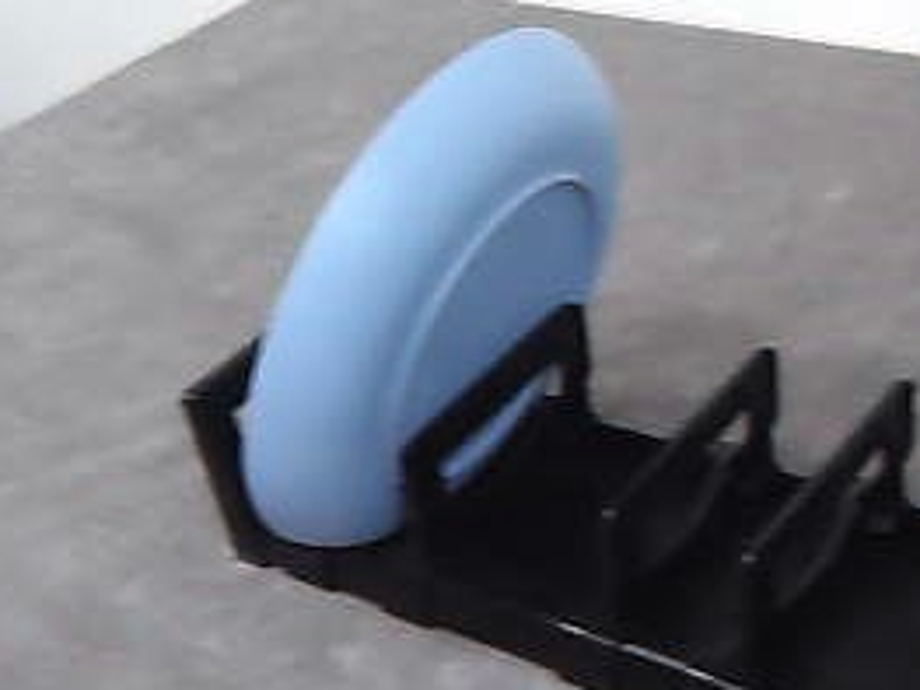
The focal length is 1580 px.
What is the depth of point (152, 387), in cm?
73.9
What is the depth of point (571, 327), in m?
0.593
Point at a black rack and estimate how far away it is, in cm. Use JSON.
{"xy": [855, 632], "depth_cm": 52.9}
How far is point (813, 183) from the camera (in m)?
0.789
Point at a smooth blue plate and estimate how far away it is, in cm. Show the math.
Position in the image: (466, 222)
Edges: (249, 496), (597, 76)
Size in the image = √((597 - 249)² + (496 - 76)²) = 545 px
Real size ≈ 18.4 cm
Distance from the camera = focal length × real size / size in the image = 1580 × 18.4 / 545 = 53.3 cm
